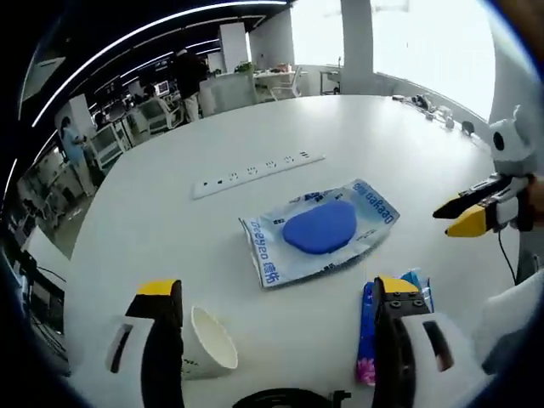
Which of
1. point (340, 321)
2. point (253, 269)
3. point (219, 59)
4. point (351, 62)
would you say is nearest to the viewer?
point (340, 321)

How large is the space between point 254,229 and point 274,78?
11.296ft

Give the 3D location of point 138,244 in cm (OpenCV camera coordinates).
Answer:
(-25.7, 7.7, 25.1)

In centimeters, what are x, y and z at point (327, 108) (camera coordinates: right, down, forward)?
(21.6, -40.9, 68.5)

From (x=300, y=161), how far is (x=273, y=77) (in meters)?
3.24

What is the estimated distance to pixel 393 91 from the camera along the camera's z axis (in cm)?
165.3

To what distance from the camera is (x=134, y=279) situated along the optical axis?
0.660ft

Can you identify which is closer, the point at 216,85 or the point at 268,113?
the point at 268,113

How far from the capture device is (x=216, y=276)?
0.21 meters

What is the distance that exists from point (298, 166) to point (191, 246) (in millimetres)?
260

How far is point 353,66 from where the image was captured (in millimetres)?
2023

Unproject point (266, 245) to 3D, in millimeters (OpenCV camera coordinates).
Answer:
(-15, 55, 226)

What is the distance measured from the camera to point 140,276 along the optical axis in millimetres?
206

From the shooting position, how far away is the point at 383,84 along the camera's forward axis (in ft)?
5.64

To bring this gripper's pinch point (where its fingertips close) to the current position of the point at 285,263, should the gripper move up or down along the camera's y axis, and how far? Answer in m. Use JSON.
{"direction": "down", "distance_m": 0.024}

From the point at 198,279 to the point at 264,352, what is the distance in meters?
0.13

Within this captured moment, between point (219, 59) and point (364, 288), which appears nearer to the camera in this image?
point (364, 288)

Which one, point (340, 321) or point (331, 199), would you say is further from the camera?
point (331, 199)

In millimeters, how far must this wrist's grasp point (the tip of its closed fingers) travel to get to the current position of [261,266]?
83

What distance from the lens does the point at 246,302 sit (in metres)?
0.19

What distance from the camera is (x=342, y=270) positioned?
0.20 m

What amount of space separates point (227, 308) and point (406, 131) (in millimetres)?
757

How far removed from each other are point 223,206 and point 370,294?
264 millimetres

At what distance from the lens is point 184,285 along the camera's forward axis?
20.1 centimetres

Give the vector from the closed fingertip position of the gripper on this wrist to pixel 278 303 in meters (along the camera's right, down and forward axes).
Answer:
(0.003, 0.065, 0.059)

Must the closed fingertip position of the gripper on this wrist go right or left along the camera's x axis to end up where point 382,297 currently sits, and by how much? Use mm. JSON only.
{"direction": "right", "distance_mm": 58}

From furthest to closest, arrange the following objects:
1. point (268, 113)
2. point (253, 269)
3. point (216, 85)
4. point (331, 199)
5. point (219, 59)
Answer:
point (219, 59)
point (216, 85)
point (268, 113)
point (331, 199)
point (253, 269)
